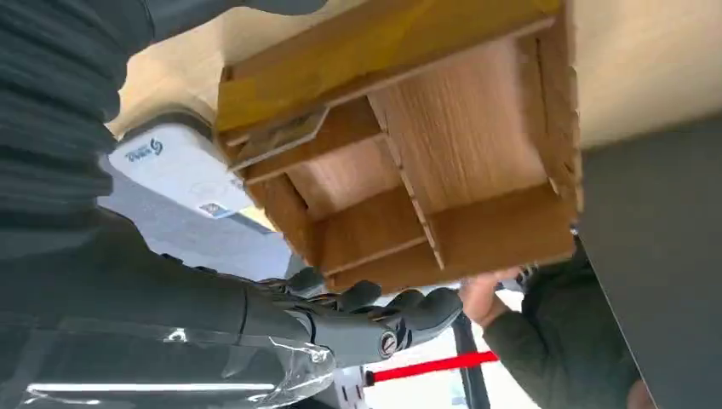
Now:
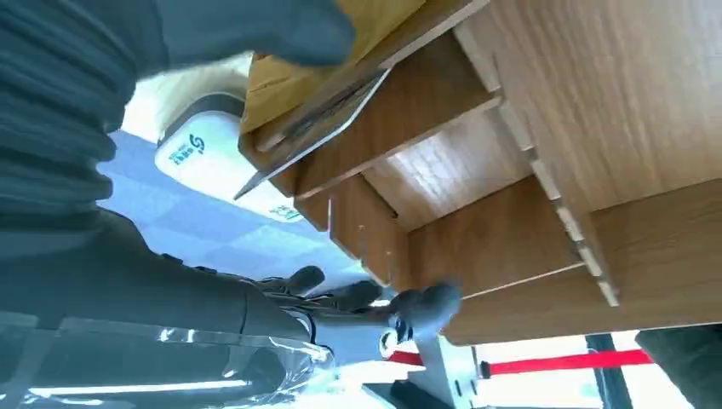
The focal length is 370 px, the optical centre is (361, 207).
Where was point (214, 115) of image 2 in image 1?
[174, 126]
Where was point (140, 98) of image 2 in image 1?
hidden
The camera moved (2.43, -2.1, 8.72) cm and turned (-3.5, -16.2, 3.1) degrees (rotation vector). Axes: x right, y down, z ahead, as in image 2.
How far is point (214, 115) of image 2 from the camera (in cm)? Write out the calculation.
Match in image 1: (174, 126)
Lens distortion: small
Corrected for the turn = (174, 126) rotated by (3.5, 16.2, -3.1) degrees = (286, 117)
Disparity in x = 286 - 214 = 72 px
Pixels from centre = 286 - 361 = -75 px
Depth = (focal length × move right - pixels from centre × move ahead) / disparity = (370 × 2.43 - (-75) × 8.72) / 72 = (899.1 - (-654)) / 72 = 1553.1 / 72 = 21.6 cm
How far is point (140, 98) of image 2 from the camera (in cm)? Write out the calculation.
Match in image 1: hidden, so can't triangulate
Depth ≈ 22.3 cm
